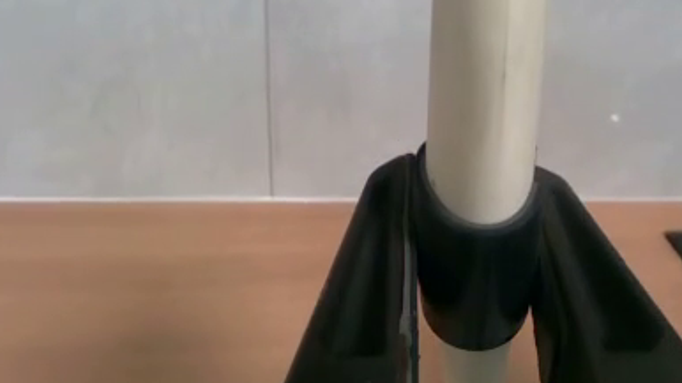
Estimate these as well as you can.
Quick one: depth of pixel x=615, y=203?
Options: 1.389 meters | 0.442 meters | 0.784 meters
0.784 meters
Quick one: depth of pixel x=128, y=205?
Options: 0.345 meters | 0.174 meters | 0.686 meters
0.686 meters
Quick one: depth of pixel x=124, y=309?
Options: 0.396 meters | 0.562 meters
0.562 meters
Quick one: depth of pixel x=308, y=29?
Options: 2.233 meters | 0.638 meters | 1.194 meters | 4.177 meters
0.638 meters
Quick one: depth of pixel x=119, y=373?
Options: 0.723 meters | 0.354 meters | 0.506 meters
0.506 meters
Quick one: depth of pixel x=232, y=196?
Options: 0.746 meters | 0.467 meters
0.746 meters
